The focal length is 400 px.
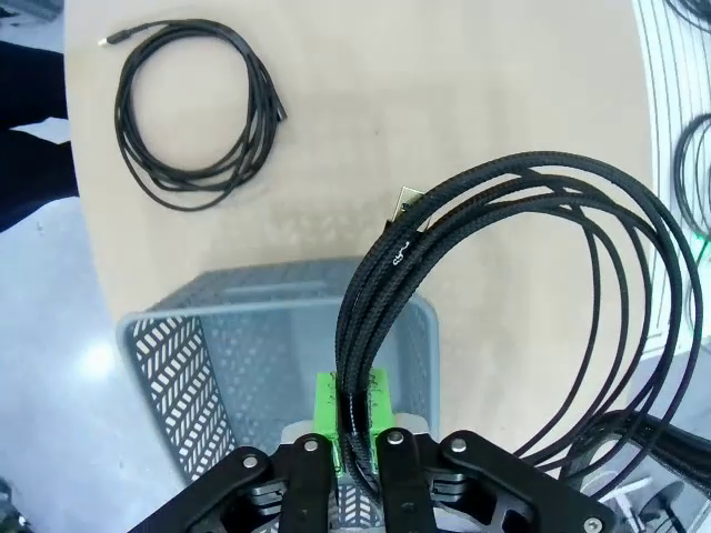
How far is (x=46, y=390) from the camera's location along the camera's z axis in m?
1.389

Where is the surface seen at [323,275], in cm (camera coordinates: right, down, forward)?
(-2.9, -0.8, 29.8)

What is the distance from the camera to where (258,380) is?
400 mm

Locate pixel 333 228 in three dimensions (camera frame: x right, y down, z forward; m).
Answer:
(-0.026, -0.052, 0.350)

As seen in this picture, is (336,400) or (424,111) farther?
(424,111)

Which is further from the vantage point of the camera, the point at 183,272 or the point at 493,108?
the point at 183,272

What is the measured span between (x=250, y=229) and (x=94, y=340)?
1.367 m

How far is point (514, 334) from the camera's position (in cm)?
39.0

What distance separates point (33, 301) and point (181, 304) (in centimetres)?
156.7

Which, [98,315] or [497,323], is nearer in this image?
[497,323]

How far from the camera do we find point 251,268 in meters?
0.354

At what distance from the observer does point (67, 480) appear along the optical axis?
1.596m

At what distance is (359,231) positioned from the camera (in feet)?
1.154

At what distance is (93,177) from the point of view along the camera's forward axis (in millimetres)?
324

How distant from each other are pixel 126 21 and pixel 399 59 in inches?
10.37

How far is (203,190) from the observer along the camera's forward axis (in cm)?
32.6

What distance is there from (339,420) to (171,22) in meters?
0.346
